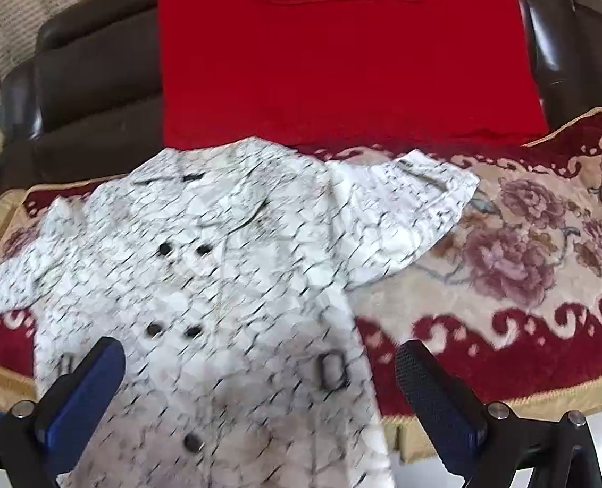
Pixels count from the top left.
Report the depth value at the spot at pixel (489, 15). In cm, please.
around 50.0 cm
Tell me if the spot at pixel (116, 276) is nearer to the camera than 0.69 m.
yes
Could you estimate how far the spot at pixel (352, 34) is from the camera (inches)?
around 21.6 in
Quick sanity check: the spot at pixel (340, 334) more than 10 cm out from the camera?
yes
